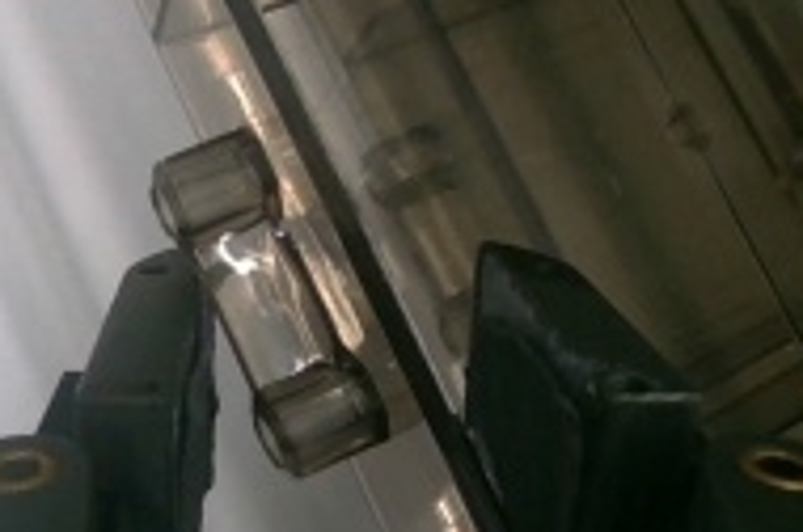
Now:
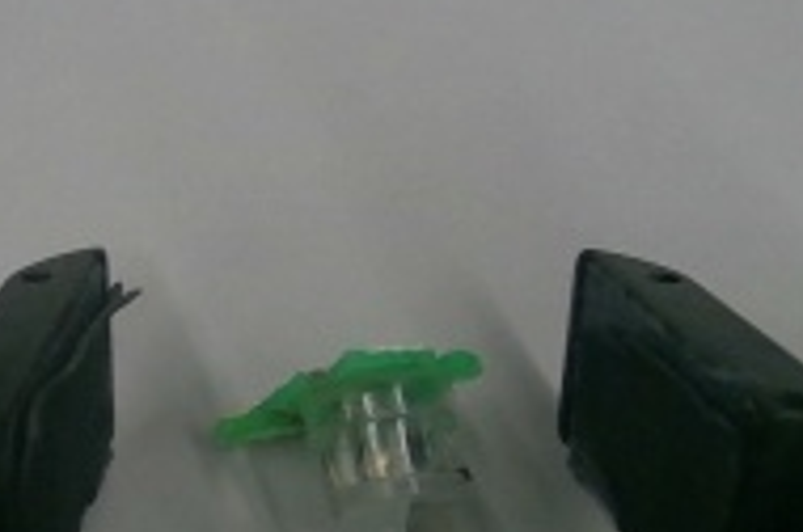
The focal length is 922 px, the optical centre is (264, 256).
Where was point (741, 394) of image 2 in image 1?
on the gripper
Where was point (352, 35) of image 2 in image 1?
out of view
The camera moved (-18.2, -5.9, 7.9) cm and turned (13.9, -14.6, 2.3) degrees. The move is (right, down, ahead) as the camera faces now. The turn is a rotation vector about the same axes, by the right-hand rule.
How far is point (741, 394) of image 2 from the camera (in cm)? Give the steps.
Match in image 1: it moves with the camera, so can't triangulate
Depth ≈ 6.4 cm
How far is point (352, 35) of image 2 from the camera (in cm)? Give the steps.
Match in image 1: out of view, so can't triangulate
Depth ≈ 13.7 cm
